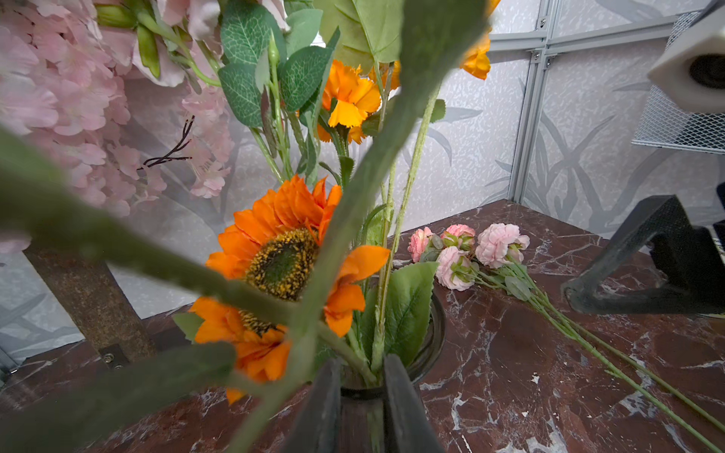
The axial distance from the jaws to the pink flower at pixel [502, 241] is 28.8 cm.
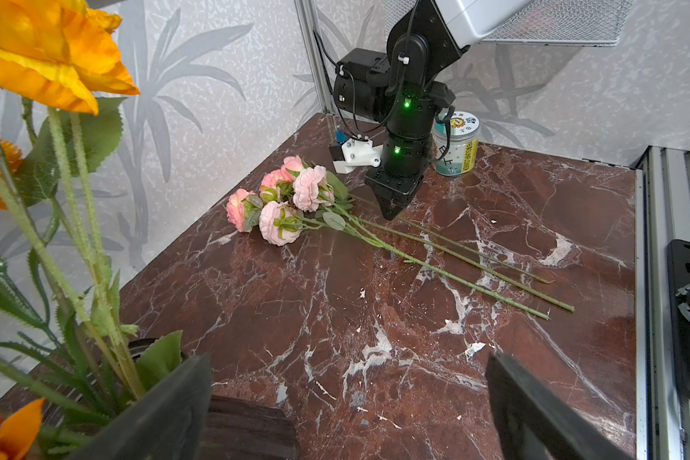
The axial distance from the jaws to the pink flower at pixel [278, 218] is 36.6 cm.
